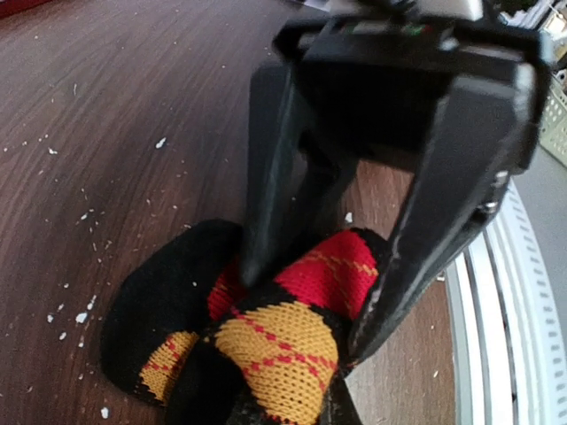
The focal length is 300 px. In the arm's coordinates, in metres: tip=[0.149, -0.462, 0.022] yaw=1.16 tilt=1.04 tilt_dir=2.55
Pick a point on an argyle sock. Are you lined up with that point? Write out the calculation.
Argyle sock: pixel (260, 367)
Spot straight below the gripper: (294, 373)
Gap right in the image ~ -0.018 m
Gap up in the image ~ -0.001 m
Image right, in the arm's axes = (cos(yaw), sin(yaw)) = (cos(1.16), sin(1.16)) = (0.399, 0.917)
Image up, in the arm's axes = (-sin(yaw), cos(yaw)) = (-0.917, 0.399)
Move = gap right * image right + gap up * image up = -0.018 * (0.399, 0.917) + (-0.001) * (-0.917, 0.399) = (-0.006, -0.017) m
New position = tip + move = (0.149, -0.462) + (-0.006, -0.017) = (0.143, -0.479) m
Distance to move = sqrt((-0.006)**2 + (-0.017)**2) = 0.018 m
Lined up (within 0.02 m)? 0.018 < 0.02, so yes
